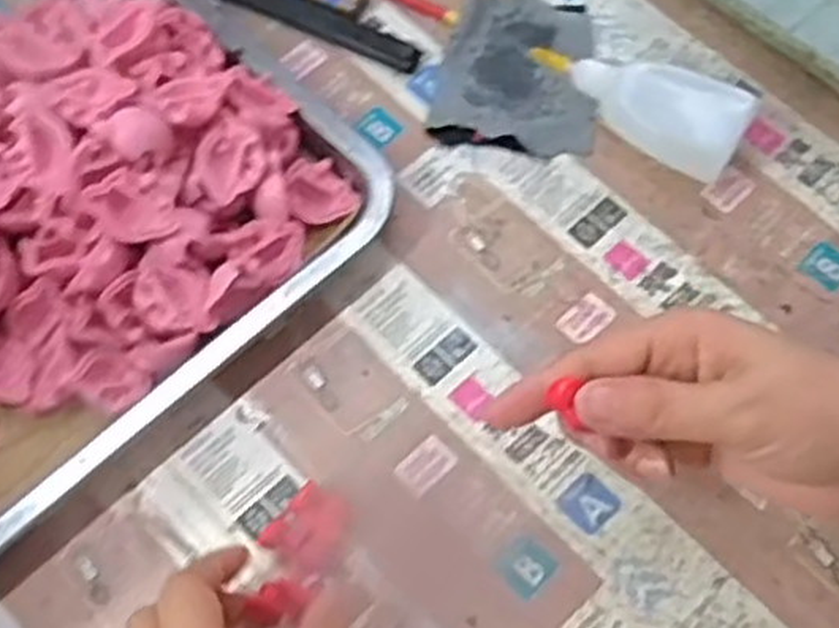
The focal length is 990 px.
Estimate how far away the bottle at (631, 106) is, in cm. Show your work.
Edge pixels: (532, 48), (740, 144)
Physical size ≈ 10.7 cm
Size in pixels = sqrt((740 - 532)^2 + (144 - 48)^2) = 229 px
Distance from the camera = focal length * physical size / size in pixels = 990 * 10.7 / 229 = 46.3 cm
